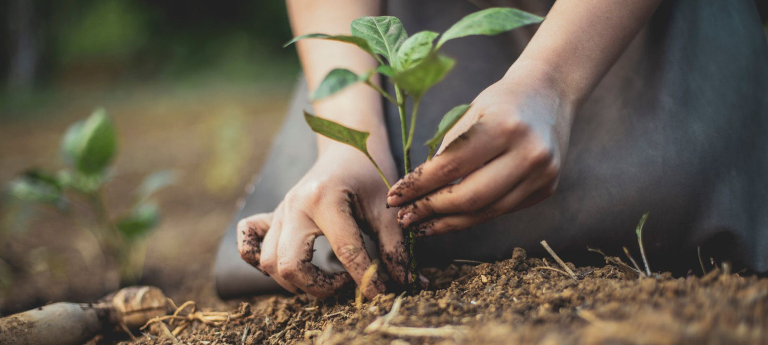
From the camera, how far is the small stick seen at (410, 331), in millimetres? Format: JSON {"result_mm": 357}
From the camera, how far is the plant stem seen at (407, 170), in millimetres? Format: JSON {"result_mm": 427}
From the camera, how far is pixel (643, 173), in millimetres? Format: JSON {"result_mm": 546}
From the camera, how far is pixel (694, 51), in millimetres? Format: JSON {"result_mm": 562}
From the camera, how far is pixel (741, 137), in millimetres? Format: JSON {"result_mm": 544}
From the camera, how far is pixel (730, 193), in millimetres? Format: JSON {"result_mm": 523}
